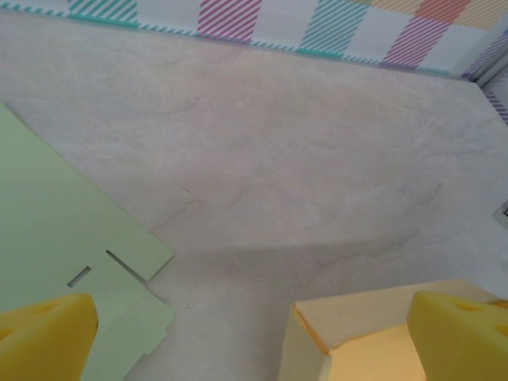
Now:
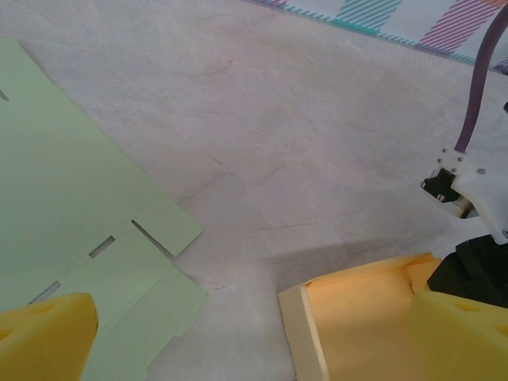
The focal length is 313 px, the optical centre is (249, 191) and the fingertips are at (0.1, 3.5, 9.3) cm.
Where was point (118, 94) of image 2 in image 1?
[94, 138]
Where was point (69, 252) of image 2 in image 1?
[48, 284]
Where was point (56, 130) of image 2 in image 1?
[37, 176]
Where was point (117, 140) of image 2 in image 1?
[93, 180]
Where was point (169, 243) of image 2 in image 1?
[141, 268]
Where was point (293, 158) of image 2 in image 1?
[259, 180]
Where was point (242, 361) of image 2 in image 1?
[213, 375]
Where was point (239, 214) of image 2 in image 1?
[208, 237]
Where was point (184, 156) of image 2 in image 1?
[155, 188]
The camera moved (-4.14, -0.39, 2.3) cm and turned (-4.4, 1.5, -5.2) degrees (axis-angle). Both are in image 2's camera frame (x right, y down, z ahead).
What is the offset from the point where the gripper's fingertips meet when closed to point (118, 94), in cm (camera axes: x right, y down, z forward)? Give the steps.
In image 1: (94, 138)
Lens distortion: small
Without the rotation = (94, 138) rotated by (4.4, -1.5, 5.2) degrees = (87, 97)
Disparity in x = 87 - 118 = -31 px
Pixels from centre = 87 - 249 = -162 px
Depth = (focal length * move right - pixels from centre * move ahead) / disparity = (313 * (-4.14) - (-162) * 2.3) / (-31) = (-1295.82 - (-372.6)) / (-31) = -923.22 / (-31) = 29.8 cm
Right of the camera = (x - centre x) * depth / focal length = (118 - 249) * 29.8 / 313 = -12.5 cm
Down from the camera = (y - centre y) * depth / focal length = (94 - 191) * 29.8 / 313 = -9.2 cm
From the fingertips = (right, down, depth) - fingertips = (-12.5, -9.2, 29.8) - (0.1, 3.5, 9.3) = (-12.6, -12.7, 20.5) cm
Would the fingertips close on that exact spot? no
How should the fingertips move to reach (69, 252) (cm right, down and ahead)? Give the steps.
In image 1: (48, 284)
Lens distortion: small
Without the rotation = (48, 284) rotated by (4.4, -1.5, 5.2) degrees = (33, 241)
Disparity in x = 33 - 69 = -36 px
Pixels from centre = 33 - 249 = -216 px
Depth = (focal length * move right - pixels from centre * move ahead) / disparity = (313 * (-4.14) - (-216) * 2.3) / (-36) = (-1295.82 - (-496.8)) / (-36) = -799.02 / (-36) = 22.2 cm
Right of the camera ≈ -12.9 cm
Down from the camera ≈ 4.4 cm
From the fingertips = (right, down, depth) - fingertips = (-12.9, 4.4, 22.2) - (0.1, 3.5, 9.3) = (-13.0, 0.9, 12.9) cm
Would the fingertips close on that exact spot? no
